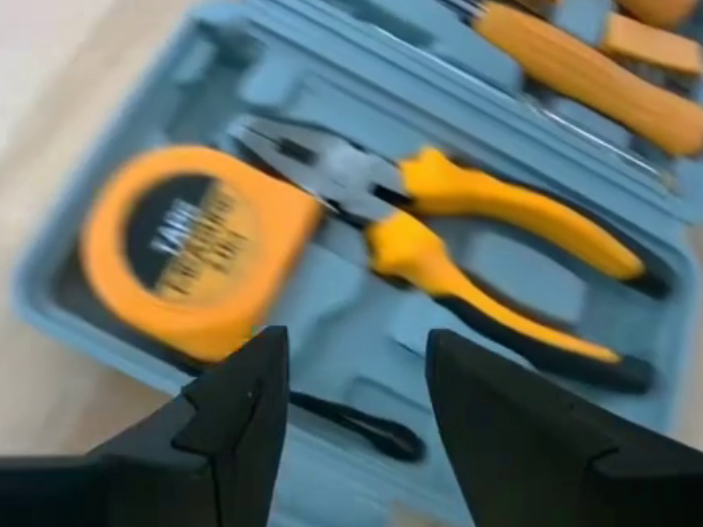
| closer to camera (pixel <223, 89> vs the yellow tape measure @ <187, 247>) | The yellow tape measure @ <187, 247>. |
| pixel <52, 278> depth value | 15 centimetres. |
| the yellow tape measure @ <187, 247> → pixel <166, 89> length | 7 centimetres. |
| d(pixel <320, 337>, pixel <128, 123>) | 10 centimetres. |
